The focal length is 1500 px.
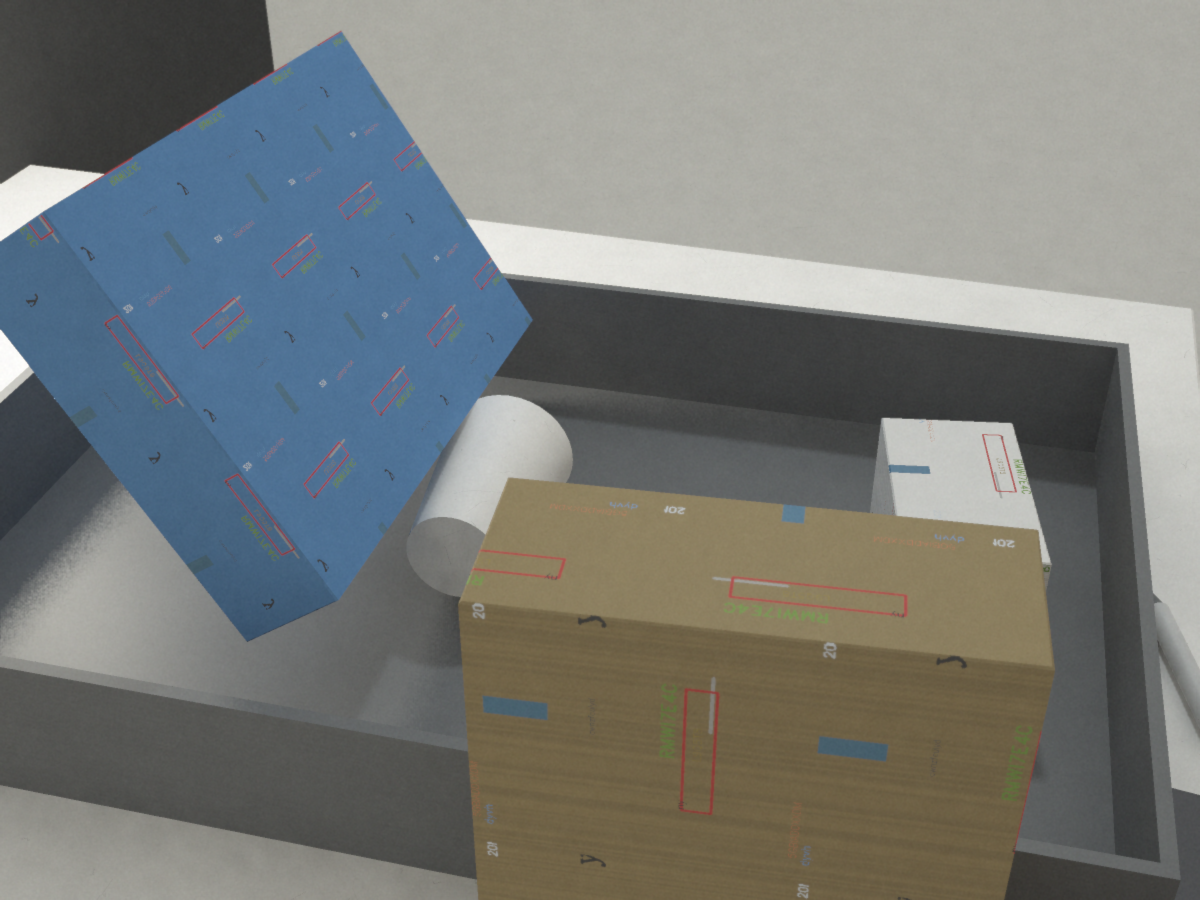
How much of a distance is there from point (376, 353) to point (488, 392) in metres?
0.207

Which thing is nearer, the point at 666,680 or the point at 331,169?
the point at 666,680

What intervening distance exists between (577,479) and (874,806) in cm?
44.9

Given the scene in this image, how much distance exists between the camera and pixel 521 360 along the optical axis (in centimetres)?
95.9

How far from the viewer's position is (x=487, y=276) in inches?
34.77

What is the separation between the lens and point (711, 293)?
3.520 feet

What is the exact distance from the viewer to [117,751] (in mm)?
643

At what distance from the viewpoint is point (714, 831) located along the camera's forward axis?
1.508 ft

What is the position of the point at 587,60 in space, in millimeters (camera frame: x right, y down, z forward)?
(-34, -1057, 4066)

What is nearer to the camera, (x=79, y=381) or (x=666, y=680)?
(x=666, y=680)

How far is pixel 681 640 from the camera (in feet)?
1.378

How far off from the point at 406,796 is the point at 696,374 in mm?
397

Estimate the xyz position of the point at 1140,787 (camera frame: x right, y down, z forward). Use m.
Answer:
(0.217, 0.136, 0.602)

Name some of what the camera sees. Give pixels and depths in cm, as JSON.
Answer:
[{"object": "cup", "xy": [479, 482], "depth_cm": 75.8}]

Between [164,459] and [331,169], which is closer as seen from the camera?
[164,459]

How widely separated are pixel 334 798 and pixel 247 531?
11.9 cm

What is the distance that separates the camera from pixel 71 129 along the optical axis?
1315 millimetres

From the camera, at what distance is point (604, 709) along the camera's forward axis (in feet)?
1.442
